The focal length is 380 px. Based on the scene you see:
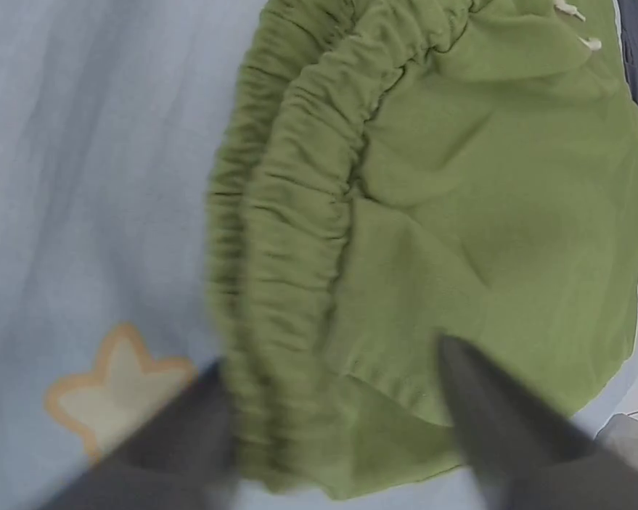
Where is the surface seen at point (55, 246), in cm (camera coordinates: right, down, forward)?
(-5.3, 0.1, 6.9)

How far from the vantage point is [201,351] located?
0.306ft

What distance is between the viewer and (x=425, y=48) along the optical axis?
9.2 cm

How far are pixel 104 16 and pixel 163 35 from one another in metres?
0.014

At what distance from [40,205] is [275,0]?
76mm

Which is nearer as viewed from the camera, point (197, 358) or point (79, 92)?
point (79, 92)

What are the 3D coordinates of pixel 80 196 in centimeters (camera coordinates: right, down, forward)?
(-4.9, -0.9, 7.1)

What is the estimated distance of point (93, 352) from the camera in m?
0.077

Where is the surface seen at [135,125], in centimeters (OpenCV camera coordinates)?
(-4.1, -2.6, 7.4)

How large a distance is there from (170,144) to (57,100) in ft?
0.086

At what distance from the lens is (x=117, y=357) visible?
0.262 ft

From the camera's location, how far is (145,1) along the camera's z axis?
0.069 metres

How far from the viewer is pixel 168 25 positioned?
73mm

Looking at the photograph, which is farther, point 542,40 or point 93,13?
point 542,40

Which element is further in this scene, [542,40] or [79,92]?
[542,40]

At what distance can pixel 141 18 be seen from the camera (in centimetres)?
6.9

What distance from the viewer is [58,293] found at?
0.071 meters

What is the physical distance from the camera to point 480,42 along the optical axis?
95 millimetres

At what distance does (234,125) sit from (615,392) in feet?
1.837

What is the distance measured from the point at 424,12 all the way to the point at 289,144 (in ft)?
0.161
